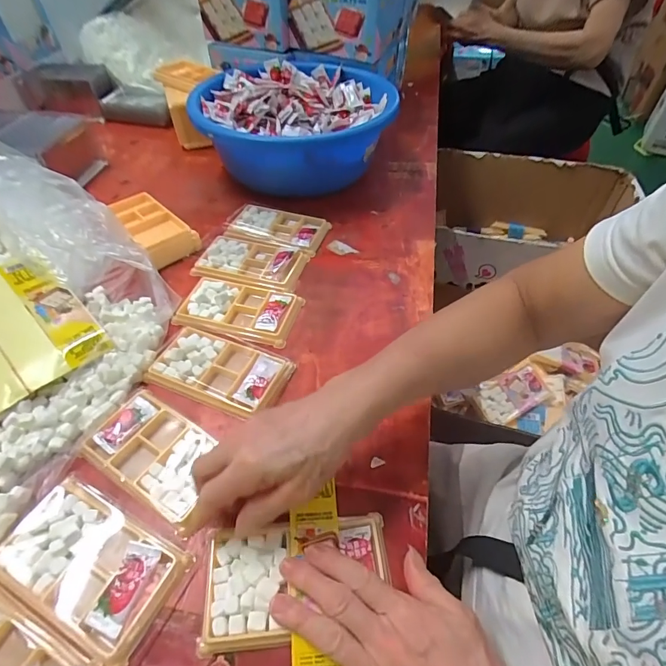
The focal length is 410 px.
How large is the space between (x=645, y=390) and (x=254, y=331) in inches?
14.04

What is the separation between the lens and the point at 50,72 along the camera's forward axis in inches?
32.08

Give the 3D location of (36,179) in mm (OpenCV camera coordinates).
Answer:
(-371, -192, 515)

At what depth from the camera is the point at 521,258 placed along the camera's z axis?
32.04 inches

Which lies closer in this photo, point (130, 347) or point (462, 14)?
point (130, 347)

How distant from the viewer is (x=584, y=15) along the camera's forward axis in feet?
3.26

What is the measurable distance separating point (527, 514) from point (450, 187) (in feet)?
3.06

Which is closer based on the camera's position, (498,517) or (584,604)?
(584,604)

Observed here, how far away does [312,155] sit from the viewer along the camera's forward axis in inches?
22.68

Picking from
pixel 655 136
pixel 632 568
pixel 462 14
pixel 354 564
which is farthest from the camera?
pixel 655 136

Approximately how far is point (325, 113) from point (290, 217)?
0.22m

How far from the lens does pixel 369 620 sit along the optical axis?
271 millimetres

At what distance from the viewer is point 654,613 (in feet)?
0.60

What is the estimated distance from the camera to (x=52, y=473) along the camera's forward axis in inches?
14.10

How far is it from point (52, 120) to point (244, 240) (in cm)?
43.1

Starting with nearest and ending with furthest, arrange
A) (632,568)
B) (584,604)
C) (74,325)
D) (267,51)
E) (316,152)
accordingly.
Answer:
(632,568) → (584,604) → (74,325) → (316,152) → (267,51)

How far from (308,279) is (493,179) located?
742 millimetres

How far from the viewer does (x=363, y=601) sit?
0.920 feet

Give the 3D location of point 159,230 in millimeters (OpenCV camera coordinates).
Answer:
(-244, -144, 580)

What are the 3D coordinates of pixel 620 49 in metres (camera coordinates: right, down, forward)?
(0.747, -0.736, 1.069)

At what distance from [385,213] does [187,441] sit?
1.456ft

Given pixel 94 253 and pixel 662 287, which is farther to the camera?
pixel 94 253

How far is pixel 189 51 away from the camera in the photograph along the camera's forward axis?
1016 mm
